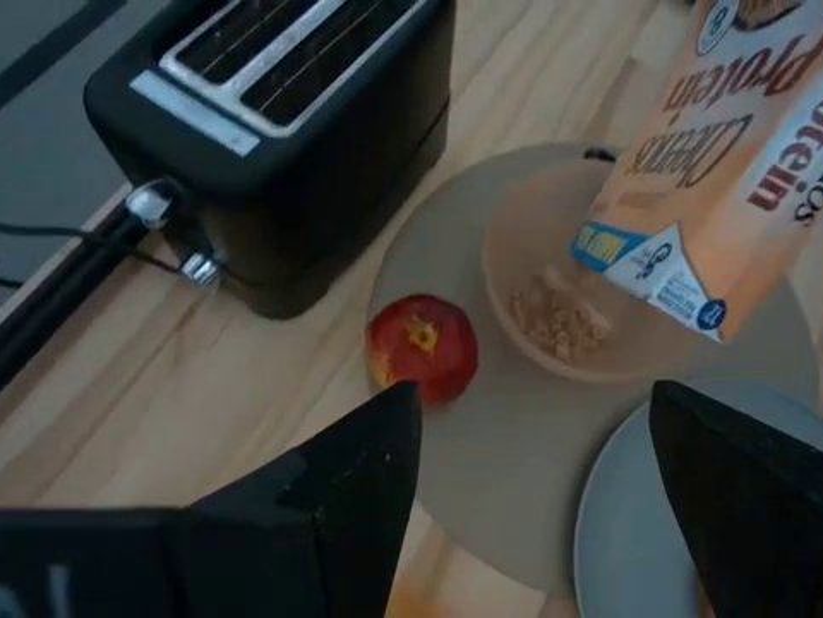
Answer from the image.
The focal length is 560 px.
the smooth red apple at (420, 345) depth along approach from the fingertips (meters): 0.218
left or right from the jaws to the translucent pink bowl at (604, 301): right
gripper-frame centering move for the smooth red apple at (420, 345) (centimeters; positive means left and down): (5.7, 7.9)
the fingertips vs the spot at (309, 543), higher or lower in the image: higher
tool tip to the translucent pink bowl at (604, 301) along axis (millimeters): 311
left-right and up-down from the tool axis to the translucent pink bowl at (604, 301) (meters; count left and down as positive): (-0.072, 0.082)
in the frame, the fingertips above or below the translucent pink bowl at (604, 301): below
